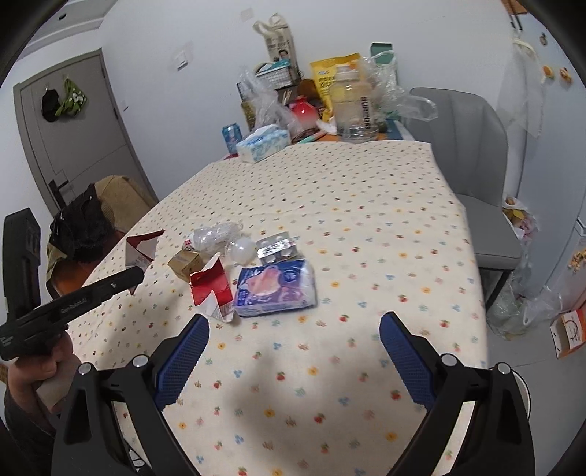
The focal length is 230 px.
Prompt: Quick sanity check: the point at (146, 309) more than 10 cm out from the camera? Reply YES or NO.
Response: YES

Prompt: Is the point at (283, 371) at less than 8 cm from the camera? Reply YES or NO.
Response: NO

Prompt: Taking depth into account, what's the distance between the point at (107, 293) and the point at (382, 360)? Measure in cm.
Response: about 24.2 cm

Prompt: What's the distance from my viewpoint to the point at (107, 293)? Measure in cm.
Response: about 15.1 cm

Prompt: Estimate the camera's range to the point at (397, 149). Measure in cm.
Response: about 46.4 cm

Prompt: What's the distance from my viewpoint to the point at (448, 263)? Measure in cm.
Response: about 19.5 cm

